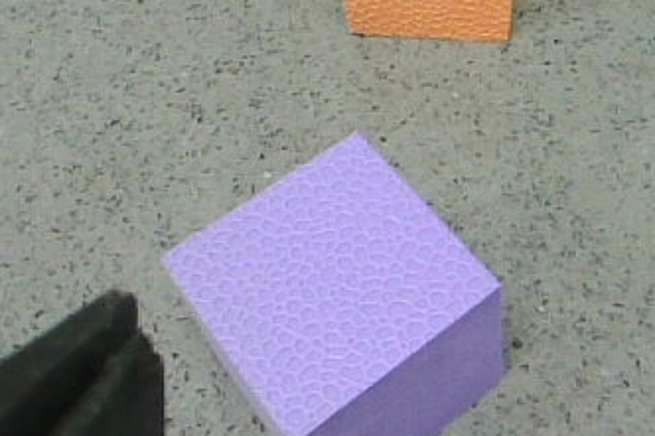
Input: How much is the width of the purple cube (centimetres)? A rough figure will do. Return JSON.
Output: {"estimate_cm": 6}
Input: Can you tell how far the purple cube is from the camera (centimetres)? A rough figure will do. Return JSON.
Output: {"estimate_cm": 23}
